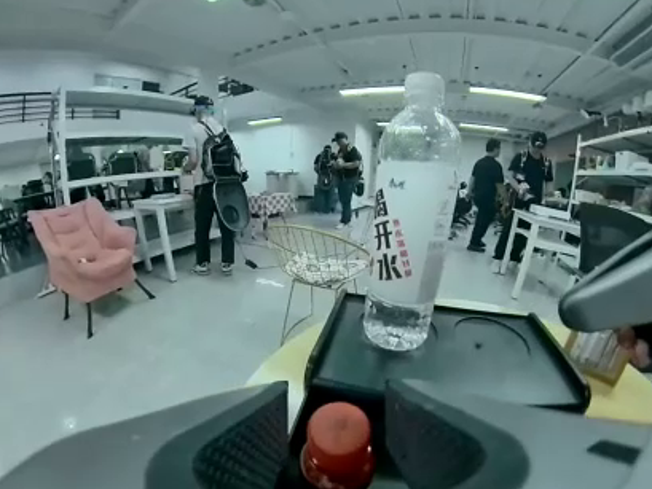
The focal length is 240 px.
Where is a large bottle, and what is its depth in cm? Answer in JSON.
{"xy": [418, 152], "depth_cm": 14.9}
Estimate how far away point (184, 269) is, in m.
2.328
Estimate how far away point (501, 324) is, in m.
0.241
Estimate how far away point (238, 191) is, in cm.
202.9
